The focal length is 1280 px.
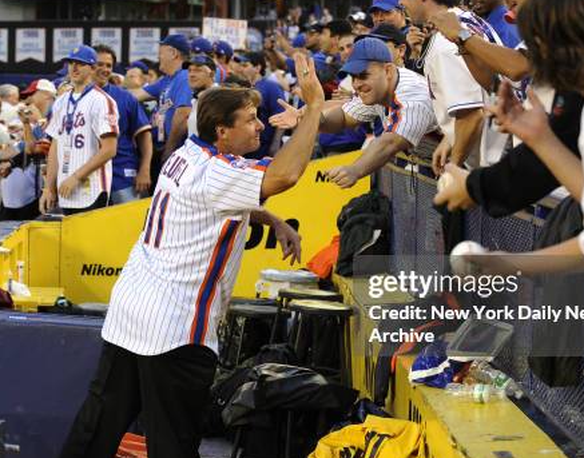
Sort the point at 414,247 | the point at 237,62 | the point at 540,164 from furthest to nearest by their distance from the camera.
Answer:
the point at 237,62 > the point at 414,247 > the point at 540,164

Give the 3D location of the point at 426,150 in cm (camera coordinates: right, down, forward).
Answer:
(70, -41, 661)

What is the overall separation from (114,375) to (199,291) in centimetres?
48

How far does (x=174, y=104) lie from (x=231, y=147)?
5811 millimetres

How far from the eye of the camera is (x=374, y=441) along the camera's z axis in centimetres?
499

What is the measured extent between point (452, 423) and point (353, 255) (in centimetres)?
344

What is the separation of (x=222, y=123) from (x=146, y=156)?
550 cm

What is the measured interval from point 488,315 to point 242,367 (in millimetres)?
2064

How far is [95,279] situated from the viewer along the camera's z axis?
10.1m

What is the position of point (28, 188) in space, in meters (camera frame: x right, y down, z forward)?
(-2.54, -0.39, 12.37)

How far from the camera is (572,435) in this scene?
4.26 metres

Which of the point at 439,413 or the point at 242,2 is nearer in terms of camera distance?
the point at 439,413

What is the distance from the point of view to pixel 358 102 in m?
7.30

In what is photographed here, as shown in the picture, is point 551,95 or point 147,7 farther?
point 147,7

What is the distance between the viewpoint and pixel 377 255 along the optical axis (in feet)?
26.1

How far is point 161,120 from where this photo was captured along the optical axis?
456 inches

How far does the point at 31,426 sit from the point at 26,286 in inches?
145

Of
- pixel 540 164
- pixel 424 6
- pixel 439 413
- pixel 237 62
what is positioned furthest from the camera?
pixel 237 62

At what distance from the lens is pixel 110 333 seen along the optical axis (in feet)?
16.6

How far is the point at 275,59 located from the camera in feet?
51.5

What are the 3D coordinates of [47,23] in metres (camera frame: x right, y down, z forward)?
(-6.64, -5.58, 34.62)

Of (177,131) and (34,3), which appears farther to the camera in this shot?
(34,3)

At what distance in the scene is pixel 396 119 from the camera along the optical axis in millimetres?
5959
